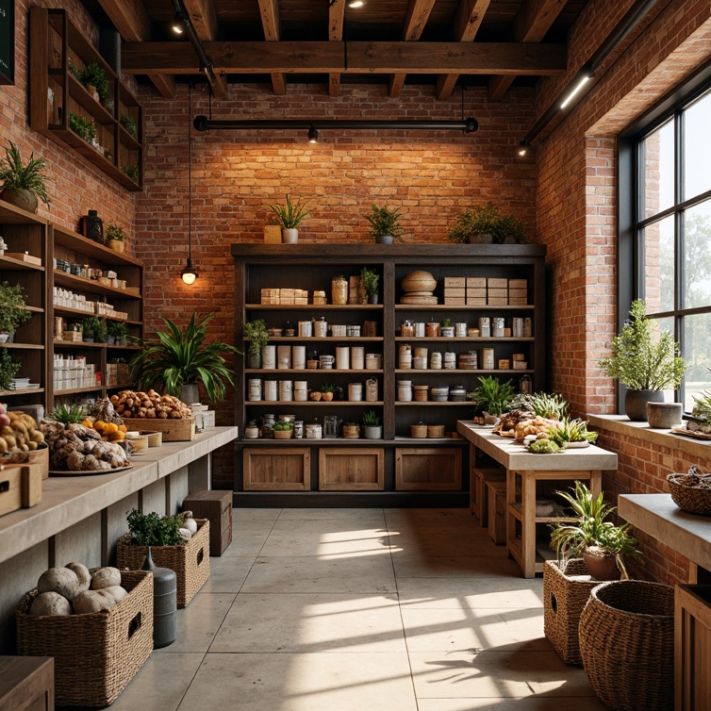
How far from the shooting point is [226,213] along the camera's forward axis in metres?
7.67

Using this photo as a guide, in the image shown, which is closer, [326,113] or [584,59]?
[584,59]

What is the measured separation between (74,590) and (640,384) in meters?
3.88

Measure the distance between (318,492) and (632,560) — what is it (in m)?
3.20

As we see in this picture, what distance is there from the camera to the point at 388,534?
5818 mm

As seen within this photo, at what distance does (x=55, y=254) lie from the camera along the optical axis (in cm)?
579

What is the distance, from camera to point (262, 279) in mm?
7463

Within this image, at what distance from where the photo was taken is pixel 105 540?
12.6ft

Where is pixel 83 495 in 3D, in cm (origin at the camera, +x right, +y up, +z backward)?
(-102, -53, -261)

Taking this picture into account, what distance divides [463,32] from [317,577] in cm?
479

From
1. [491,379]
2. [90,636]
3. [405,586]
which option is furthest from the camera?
[491,379]

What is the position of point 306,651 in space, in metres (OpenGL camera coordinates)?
(-0.24, -1.47, -3.44)

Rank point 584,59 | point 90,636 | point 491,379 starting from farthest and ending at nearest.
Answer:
point 491,379 > point 584,59 > point 90,636

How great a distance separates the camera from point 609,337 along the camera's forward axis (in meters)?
5.85

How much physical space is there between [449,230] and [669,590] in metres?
5.06

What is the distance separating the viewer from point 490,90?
745 cm

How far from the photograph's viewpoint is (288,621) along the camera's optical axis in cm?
382

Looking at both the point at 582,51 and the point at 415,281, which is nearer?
the point at 582,51

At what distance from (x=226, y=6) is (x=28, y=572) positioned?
5231 mm

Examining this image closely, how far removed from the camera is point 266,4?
5.72 metres

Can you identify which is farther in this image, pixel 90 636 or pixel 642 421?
pixel 642 421

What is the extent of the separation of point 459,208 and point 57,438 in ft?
18.0

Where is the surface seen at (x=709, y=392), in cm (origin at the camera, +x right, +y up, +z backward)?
(232, -24, -450)
